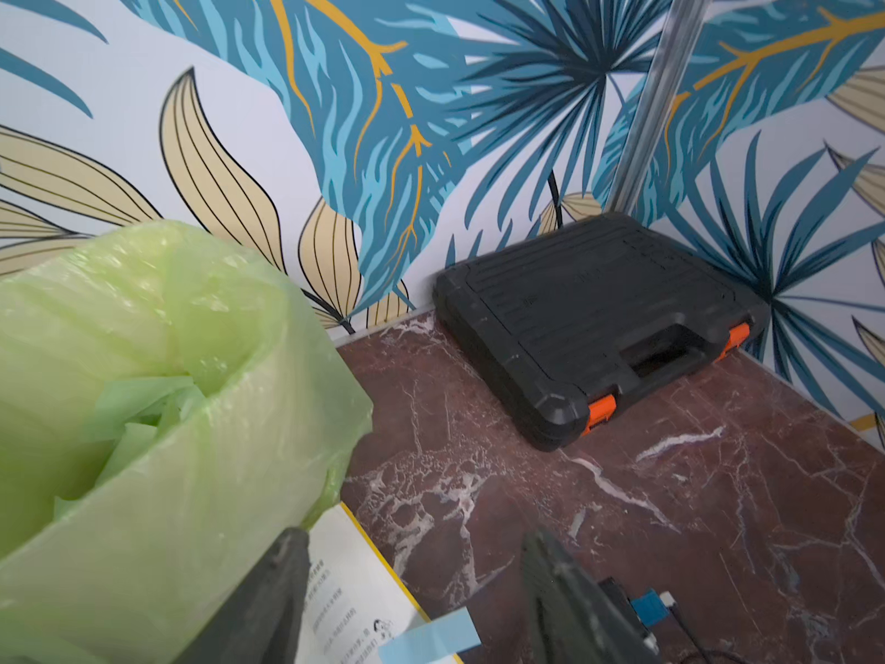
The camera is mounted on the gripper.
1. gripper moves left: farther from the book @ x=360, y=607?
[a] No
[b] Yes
[a] No
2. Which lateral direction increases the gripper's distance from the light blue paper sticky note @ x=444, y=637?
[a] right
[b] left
[b] left
